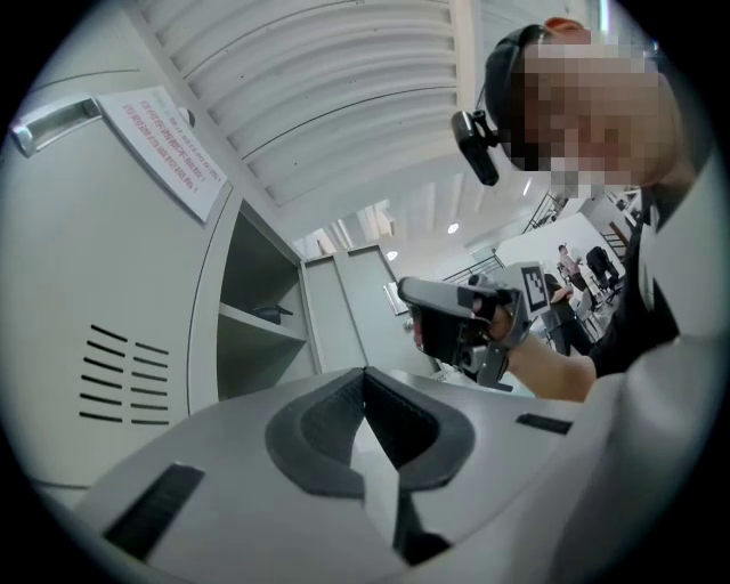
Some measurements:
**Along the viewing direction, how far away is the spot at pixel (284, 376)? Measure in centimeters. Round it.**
It's roughly 41 centimeters from the lens.

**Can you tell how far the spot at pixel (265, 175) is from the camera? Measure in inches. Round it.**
About 42 inches from the camera.

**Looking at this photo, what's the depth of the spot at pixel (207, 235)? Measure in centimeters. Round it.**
That's 17 centimeters.

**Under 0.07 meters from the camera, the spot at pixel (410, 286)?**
No

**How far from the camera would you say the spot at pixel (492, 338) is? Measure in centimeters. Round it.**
About 16 centimeters.

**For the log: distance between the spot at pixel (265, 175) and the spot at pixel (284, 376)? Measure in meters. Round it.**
1.40 meters or so.

